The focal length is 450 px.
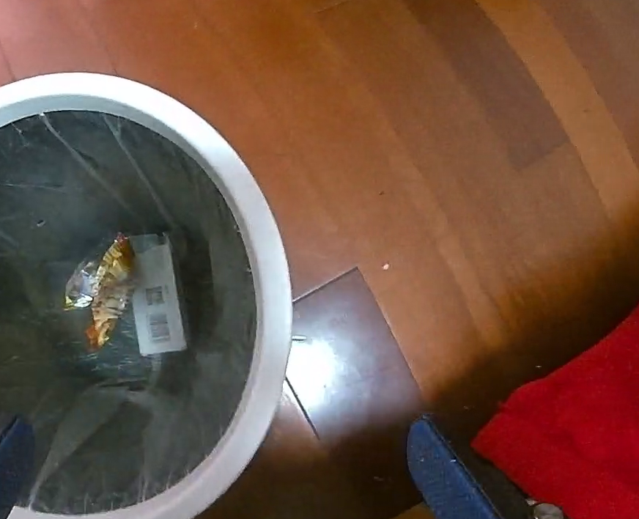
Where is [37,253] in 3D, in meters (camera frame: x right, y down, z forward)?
(-0.224, -0.008, 0.313)

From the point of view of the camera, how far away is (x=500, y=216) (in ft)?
1.66

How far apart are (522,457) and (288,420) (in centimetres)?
24.0

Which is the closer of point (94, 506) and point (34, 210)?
point (94, 506)

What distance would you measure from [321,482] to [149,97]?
0.41 m

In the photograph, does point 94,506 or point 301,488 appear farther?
point 301,488

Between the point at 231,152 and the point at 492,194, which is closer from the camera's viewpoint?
the point at 231,152

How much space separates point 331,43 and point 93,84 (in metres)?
0.38

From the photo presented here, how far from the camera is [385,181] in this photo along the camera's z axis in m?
0.49

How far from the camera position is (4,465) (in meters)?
0.07

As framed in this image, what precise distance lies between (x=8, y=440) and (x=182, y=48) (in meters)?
0.50

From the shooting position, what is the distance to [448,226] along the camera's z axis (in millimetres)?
493

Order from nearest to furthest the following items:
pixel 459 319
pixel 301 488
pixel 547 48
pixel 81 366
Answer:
pixel 81 366
pixel 301 488
pixel 459 319
pixel 547 48

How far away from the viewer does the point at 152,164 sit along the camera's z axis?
0.25 metres

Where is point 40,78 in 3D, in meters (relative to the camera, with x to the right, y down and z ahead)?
(-0.136, -0.096, 0.185)

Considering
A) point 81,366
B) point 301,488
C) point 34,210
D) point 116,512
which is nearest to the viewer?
point 116,512

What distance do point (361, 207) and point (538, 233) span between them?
231 mm

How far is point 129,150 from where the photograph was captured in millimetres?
235

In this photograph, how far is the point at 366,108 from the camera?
0.49m

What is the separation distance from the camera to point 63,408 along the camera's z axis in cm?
29.8

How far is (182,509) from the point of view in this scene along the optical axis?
0.572ft

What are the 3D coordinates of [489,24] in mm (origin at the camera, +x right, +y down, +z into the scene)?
(251, -321, 537)

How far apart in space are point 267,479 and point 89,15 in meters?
0.60
